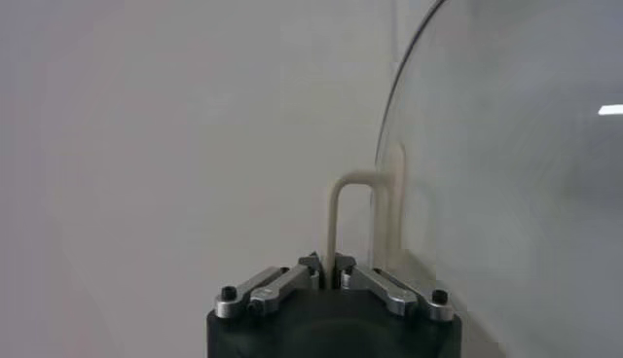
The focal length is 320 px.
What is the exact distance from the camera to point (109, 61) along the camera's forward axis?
58.6 centimetres

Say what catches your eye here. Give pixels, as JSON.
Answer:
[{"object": "cream handle", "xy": [332, 224]}]

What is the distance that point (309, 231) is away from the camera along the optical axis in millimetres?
641

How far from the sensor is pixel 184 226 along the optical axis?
641mm

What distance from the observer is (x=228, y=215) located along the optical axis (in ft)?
2.089

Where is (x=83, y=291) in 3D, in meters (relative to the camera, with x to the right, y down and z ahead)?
(-0.483, 0.233, 0.666)

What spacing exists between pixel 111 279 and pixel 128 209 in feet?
0.523

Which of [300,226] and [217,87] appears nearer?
[217,87]

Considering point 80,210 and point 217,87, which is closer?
point 217,87

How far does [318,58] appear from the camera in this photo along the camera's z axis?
1.923ft

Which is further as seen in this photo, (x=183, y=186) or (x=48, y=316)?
(x=48, y=316)

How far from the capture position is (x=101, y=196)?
2.068ft

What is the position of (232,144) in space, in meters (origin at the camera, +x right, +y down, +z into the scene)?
(-0.155, -0.069, 0.613)

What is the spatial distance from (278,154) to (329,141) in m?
0.100

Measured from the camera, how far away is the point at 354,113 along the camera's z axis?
602mm

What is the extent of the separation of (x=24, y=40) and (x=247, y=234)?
53.1 centimetres

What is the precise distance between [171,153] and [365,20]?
43.8 cm

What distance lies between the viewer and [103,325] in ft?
2.229
